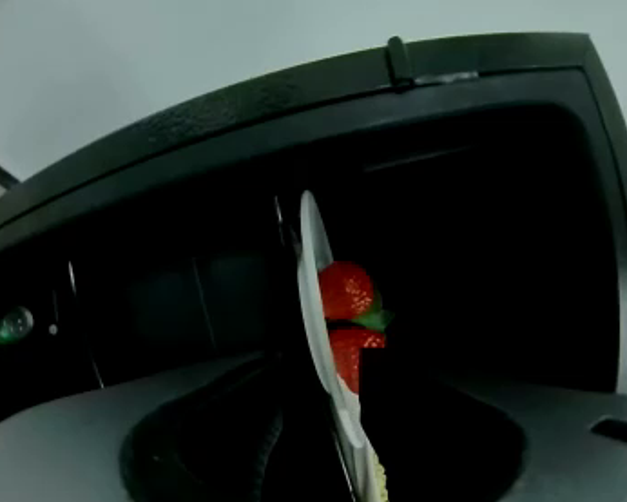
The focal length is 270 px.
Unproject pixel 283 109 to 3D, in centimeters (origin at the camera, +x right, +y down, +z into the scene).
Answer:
(-1.1, -5.1, 9.0)

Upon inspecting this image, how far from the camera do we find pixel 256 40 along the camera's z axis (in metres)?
0.381

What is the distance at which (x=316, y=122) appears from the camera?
91mm

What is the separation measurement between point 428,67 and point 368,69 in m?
0.023

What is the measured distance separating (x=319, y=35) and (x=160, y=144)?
1.451ft

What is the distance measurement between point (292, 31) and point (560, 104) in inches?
17.72

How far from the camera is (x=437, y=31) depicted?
38.5cm

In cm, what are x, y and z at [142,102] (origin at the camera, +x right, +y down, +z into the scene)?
(-29.4, -24.3, 38.1)

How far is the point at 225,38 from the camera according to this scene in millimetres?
368

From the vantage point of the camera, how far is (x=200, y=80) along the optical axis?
0.417m

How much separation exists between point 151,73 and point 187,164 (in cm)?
43.3

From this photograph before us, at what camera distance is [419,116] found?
0.087 metres

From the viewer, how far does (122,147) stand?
0.320ft

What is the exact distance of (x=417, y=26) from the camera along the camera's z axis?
376 millimetres

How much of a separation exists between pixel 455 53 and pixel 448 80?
0.043ft

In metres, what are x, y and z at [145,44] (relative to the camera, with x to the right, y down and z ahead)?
(-0.278, -0.325, 0.331)

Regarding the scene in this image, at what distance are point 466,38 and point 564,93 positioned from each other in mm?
50

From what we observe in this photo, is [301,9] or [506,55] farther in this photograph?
[301,9]

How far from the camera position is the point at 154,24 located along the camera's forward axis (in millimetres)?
317

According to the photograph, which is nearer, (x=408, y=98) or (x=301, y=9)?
(x=408, y=98)
